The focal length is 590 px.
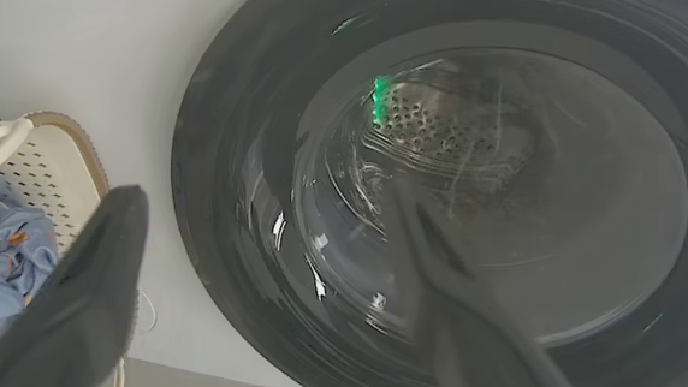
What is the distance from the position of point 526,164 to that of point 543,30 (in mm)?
149

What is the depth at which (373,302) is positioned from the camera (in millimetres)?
550

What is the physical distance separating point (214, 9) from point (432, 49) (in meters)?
0.149

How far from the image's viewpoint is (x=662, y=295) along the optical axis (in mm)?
474

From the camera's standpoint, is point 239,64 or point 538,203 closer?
point 239,64

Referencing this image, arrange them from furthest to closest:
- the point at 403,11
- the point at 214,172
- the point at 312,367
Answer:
the point at 312,367 → the point at 214,172 → the point at 403,11

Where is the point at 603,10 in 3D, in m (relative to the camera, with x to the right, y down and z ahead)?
(0.147, -0.104, 0.341)

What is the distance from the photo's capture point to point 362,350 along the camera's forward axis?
1.812 feet

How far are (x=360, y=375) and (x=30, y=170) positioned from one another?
0.336m

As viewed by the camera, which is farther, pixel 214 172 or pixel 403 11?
pixel 214 172

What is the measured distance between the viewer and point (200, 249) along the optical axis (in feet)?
1.619

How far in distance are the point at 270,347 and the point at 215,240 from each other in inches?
4.83

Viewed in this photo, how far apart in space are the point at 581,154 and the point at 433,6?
0.614ft

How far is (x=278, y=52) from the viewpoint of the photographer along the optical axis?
37.6 cm

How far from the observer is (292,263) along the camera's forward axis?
50.6 centimetres

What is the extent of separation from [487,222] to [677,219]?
0.477 feet

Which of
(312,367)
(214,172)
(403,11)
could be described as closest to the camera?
(403,11)

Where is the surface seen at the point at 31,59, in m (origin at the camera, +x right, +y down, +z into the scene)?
(-0.247, -0.104, 0.439)

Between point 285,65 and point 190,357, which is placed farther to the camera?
point 190,357

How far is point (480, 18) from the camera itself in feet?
1.180

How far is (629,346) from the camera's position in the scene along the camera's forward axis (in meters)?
0.502

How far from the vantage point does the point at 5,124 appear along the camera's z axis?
380 millimetres

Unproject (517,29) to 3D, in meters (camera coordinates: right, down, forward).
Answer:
(0.107, -0.101, 0.367)
